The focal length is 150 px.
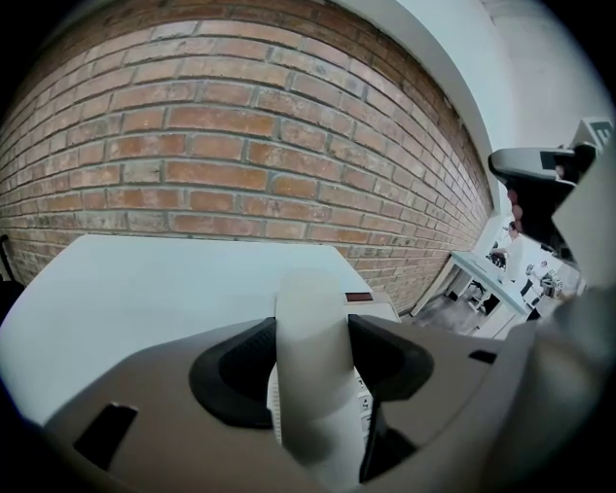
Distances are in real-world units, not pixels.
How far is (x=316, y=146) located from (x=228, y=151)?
195 mm

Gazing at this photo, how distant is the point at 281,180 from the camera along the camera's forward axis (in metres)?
0.32

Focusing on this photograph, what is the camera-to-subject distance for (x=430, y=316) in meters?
1.24

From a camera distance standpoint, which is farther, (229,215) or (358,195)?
(358,195)

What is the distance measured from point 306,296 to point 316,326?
0.76 inches

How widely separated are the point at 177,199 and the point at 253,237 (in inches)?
7.96

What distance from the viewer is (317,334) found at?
7.9 centimetres

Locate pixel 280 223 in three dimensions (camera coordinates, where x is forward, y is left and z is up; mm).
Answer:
(372, 70, 60)

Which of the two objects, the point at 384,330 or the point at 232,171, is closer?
the point at 384,330

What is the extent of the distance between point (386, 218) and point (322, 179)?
11.50 inches

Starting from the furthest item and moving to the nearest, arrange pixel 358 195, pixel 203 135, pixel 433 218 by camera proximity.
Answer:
pixel 433 218 > pixel 358 195 > pixel 203 135

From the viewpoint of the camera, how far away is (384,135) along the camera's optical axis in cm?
33.0

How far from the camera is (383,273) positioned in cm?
66.6

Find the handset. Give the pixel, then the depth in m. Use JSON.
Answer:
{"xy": [313, 358], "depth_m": 0.073}

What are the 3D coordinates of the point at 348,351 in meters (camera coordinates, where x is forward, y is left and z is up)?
(0.080, -0.026, -0.067)

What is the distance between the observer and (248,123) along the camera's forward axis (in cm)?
23.3

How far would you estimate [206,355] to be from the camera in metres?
0.04

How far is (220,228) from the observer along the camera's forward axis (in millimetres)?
323
